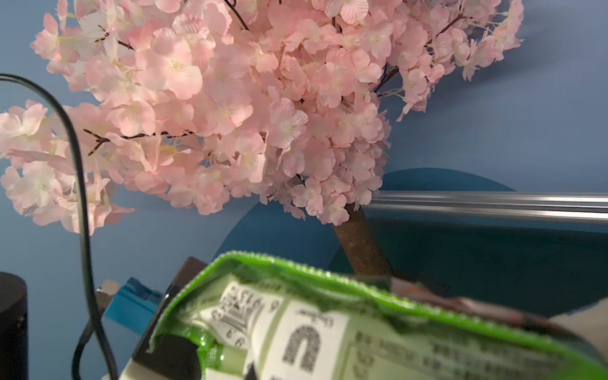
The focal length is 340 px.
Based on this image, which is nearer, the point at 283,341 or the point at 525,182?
the point at 283,341

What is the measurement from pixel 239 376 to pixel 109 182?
0.25 metres

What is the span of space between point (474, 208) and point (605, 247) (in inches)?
7.16

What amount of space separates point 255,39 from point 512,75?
359 millimetres

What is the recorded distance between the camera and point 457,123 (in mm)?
564

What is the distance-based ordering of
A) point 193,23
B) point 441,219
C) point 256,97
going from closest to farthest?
point 193,23, point 256,97, point 441,219

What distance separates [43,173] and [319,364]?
0.32 metres

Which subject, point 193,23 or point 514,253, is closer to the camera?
point 193,23

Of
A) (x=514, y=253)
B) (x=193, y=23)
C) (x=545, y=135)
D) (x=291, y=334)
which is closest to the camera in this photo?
(x=291, y=334)

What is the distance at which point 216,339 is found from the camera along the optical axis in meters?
0.10

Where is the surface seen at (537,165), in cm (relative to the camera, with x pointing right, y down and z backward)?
(35.9, -3.6, -52.7)

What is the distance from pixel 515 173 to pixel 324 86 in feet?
1.31

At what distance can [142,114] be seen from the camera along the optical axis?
0.851 ft

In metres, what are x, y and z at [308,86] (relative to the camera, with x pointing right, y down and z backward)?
(0.005, -0.096, -0.336)

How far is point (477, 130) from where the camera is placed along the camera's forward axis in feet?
1.80

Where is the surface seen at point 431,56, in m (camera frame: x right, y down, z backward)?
(0.140, -0.137, -0.372)

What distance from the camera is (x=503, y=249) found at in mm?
601

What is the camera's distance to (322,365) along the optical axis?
0.07 meters

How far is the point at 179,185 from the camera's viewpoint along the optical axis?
0.30 metres

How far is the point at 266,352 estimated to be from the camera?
0.07 meters

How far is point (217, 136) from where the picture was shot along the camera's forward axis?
0.29m

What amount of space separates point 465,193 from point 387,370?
638 millimetres

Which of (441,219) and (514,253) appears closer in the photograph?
(514,253)
